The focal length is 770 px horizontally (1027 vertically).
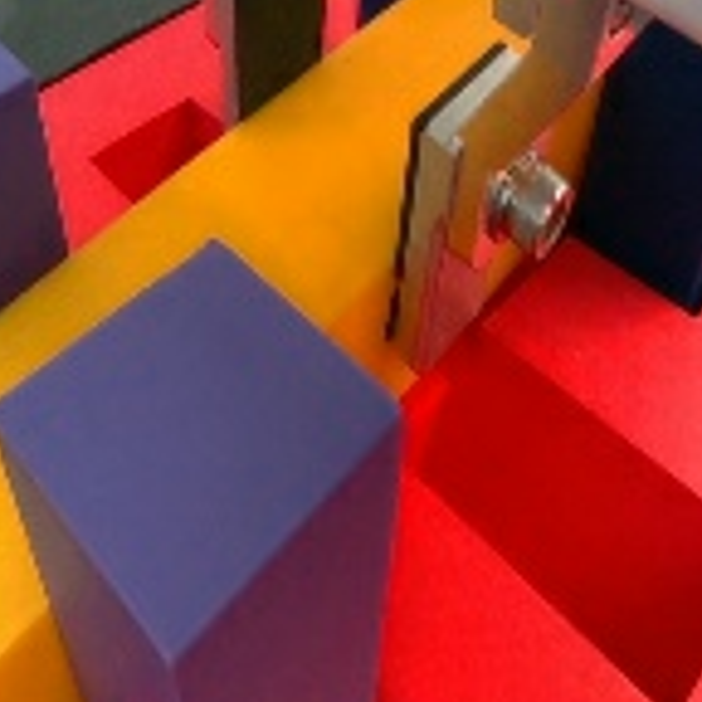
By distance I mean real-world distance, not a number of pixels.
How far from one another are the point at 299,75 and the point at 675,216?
8.0cm

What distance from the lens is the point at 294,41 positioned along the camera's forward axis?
143 mm

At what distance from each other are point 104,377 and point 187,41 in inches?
6.85

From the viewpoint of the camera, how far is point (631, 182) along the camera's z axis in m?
0.167

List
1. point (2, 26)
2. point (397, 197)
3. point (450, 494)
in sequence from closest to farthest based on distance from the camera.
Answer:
1. point (397, 197)
2. point (450, 494)
3. point (2, 26)

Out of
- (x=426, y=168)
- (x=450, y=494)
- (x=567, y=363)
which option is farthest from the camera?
(x=450, y=494)

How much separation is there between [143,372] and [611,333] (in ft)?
0.381

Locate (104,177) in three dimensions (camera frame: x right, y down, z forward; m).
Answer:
(-0.067, -0.035, 0.205)

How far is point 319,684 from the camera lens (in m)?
0.088

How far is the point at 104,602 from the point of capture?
69mm

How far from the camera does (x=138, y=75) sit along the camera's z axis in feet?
0.729

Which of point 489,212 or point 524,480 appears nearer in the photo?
point 489,212

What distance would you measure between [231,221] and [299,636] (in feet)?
0.212

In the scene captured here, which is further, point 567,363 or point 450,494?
point 450,494

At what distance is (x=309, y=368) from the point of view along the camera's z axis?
7.9cm

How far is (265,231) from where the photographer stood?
5.03 inches

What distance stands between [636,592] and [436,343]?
65 mm

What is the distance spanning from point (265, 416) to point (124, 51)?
181 mm

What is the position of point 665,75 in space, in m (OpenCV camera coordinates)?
(0.061, -0.040, 0.153)

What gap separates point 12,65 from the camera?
0.364 feet

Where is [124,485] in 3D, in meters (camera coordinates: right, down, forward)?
(-0.022, 0.010, 0.071)

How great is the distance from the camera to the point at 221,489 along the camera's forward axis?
0.233 ft

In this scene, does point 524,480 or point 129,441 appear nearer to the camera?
point 129,441
